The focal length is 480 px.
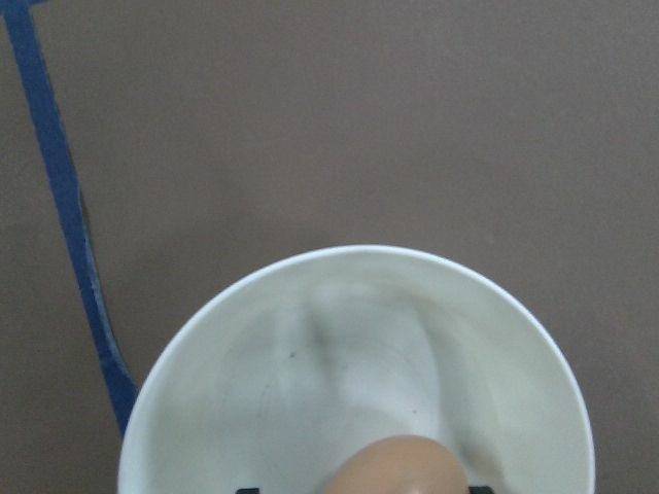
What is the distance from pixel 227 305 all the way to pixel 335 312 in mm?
37

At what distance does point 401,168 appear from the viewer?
175mm

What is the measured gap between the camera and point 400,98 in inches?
6.94

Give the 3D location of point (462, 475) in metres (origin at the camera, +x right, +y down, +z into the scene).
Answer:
(0.044, 0.076, 0.160)

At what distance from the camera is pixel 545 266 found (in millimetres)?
175

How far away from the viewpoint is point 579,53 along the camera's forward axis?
0.18m

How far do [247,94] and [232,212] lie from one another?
44mm

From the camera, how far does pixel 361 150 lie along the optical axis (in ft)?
0.57

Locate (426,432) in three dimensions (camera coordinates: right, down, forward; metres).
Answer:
(0.034, 0.064, 0.168)

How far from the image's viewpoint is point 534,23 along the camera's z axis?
180 millimetres

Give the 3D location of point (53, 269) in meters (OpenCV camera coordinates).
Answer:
(-0.097, 0.007, 0.168)

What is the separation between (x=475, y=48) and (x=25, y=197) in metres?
0.17

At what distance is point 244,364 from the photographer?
0.16 m

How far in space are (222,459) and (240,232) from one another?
0.253 feet

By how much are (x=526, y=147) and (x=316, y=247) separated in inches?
3.39

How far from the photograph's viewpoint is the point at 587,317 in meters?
0.17

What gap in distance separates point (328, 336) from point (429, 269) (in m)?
0.04

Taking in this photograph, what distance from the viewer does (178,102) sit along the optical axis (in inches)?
6.81
